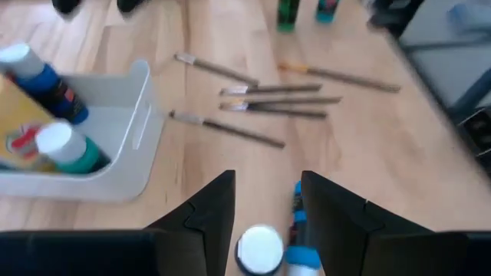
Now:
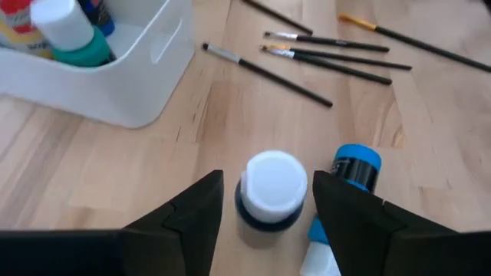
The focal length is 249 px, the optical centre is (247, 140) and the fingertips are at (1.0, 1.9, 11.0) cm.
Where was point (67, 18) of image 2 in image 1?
[67, 144]
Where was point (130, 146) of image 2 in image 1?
[127, 217]
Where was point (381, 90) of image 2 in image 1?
[320, 123]
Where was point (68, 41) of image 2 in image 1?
[69, 158]
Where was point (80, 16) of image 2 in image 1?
[76, 137]
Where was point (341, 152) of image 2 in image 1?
[298, 188]
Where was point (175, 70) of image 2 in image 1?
[152, 144]
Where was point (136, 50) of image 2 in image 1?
[123, 150]
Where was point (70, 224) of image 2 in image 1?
out of view
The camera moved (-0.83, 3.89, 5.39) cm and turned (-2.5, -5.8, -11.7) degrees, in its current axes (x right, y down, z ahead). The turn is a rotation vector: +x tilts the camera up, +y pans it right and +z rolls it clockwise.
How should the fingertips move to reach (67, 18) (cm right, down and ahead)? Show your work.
Same point in image 1: (67, 144)
Lens distortion: small
With the camera's turn undone = (67, 144) rotated by (2.5, 5.8, 11.7) degrees = (106, 101)
Shift in y = 101 - 18 = 83 px
Pixels from centre = 101 - 140 = -39 px
Depth = (focal length * move down - pixels from centre * move ahead) / shift = (249 * 3.89 - (-39) * 5.39) / 83 = (968.61 - (-210.21)) / 83 = 1178.82 / 83 = 14.2 cm
Right of the camera = (x - centre x) * depth / focal length = (67 - 247) * 14.2 / 249 = -10.3 cm
Down from the camera = (y - centre y) * depth / focal length = (18 - 140) * 14.2 / 249 = -7.0 cm
Offset = (right, down, depth) - fingertips = (-10.3, -7.0, 14.2) - (1.0, 1.9, 11.0) = (-11.3, -8.9, 3.2) cm
Between the fingers? no
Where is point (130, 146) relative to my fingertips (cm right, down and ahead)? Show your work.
Same point in image 1: (127, 217)
Lens distortion: small
With the camera's turn undone = (127, 217) rotated by (2.5, 5.8, 11.7) degrees = (146, 180)
Shift in y = 180 - 146 = 34 px
Pixels from centre = 180 - 140 = 40 px
Depth = (focal length * move down - pixels from centre * move ahead) / shift = (249 * 3.89 - 40 * 5.39) / 34 = (968.61 - 215.6) / 34 = 753.01 / 34 = 22.1 cm
Right of the camera = (x - centre x) * depth / focal length = (130 - 247) * 22.1 / 249 = -10.4 cm
Down from the camera = (y - centre y) * depth / focal length = (146 - 140) * 22.1 / 249 = 0.5 cm
Offset = (right, down, depth) - fingertips = (-10.4, 0.5, 22.1) - (1.0, 1.9, 11.0) = (-11.4, -1.4, 11.1) cm
Between the fingers? no
